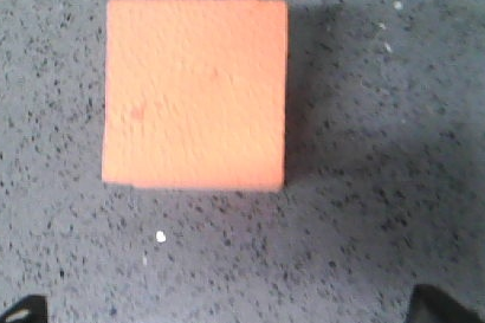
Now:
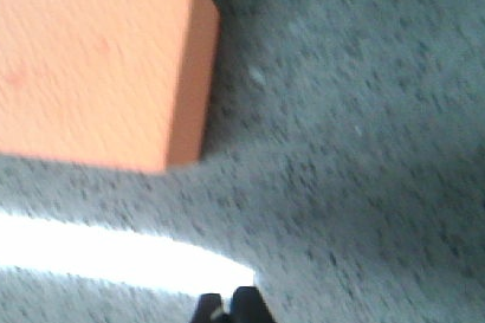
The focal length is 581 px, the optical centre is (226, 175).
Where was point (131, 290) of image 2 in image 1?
out of view
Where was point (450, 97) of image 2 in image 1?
[17, 184]
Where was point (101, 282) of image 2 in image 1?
out of view
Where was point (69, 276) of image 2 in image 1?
out of view
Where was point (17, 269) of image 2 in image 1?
out of view
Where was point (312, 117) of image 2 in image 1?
out of view
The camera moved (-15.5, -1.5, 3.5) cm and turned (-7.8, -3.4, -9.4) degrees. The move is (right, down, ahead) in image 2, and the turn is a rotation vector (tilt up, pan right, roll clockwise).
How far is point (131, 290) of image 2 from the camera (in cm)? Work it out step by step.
Same point in image 1: out of view, so can't triangulate
Estimated depth ≈ 23.4 cm
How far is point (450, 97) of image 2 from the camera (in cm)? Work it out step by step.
Same point in image 1: (17, 184)
Lens distortion: small
Corrected for the turn = (17, 184) rotated by (7.8, 3.4, 9.4) degrees = (61, 74)
Parallax in x = 61 - 450 = -389 px
Pixels from centre = 61 - 226 = -165 px
Depth = (focal length · move right - pixels from centre · move ahead) / parallax = (581 · (-15.5) - (-165) · 3.5) / (-389) = (-9005.5 - (-577.5)) / (-389) = -8428 / (-389) = 21.7 cm
